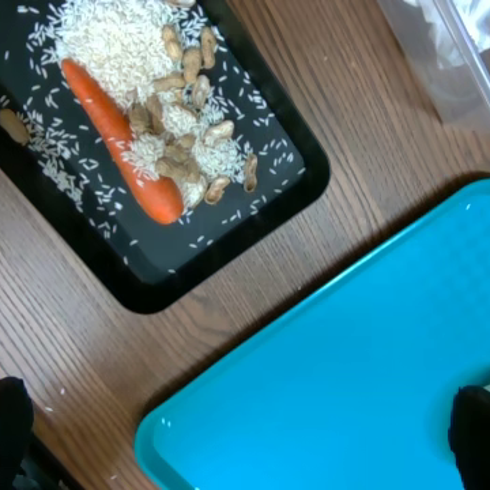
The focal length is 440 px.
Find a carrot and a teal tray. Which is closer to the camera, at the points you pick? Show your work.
Carrot: pixel (157, 192), depth: about 32.3 cm
Teal tray: pixel (460, 311), depth: about 39.9 cm
Comparison: 32.3 < 39.9
Closer to the camera: carrot
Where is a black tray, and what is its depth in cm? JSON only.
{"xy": [149, 271], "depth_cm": 36.6}
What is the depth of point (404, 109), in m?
0.35
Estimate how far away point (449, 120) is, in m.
0.34
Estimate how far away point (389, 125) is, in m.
0.35
